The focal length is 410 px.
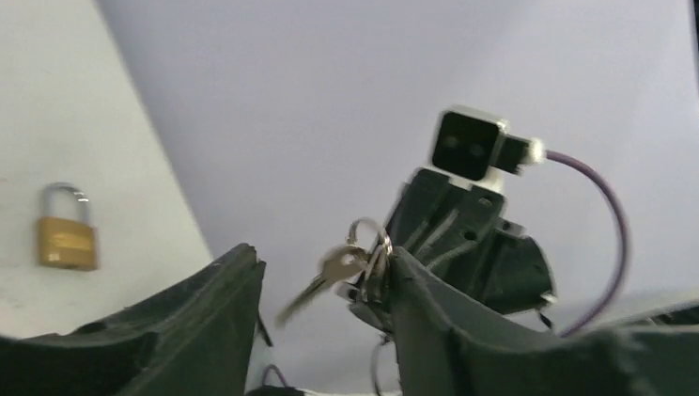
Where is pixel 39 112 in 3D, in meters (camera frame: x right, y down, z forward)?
(-0.360, -0.100, 0.457)

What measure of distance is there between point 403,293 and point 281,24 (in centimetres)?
67.9

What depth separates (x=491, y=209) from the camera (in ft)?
0.766

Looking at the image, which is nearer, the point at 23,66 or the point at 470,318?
the point at 470,318

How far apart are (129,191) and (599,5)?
0.807m

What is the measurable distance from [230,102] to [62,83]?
0.874ft

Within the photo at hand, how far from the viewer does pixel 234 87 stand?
2.352 ft

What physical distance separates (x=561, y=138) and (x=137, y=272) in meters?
0.734

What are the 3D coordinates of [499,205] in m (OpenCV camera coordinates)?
(0.086, 0.004, 0.236)

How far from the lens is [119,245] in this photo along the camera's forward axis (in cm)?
51.1

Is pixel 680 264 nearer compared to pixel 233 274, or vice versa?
pixel 233 274

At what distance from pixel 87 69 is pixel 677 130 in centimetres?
98.7

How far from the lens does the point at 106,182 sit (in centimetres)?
52.5

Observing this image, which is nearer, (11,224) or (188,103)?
(11,224)

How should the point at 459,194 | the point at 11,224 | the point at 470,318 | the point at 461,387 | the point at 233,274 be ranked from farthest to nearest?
the point at 11,224 → the point at 459,194 → the point at 233,274 → the point at 470,318 → the point at 461,387

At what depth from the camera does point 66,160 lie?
472 millimetres

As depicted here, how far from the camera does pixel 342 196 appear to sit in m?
0.755

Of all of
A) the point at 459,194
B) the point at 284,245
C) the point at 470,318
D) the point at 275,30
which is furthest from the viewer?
the point at 284,245

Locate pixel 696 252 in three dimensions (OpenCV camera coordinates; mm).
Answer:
(679, 107, 809)

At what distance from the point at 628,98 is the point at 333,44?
0.529 m

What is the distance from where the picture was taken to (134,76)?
71.6 cm

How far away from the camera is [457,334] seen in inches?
2.77

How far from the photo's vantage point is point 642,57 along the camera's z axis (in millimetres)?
719
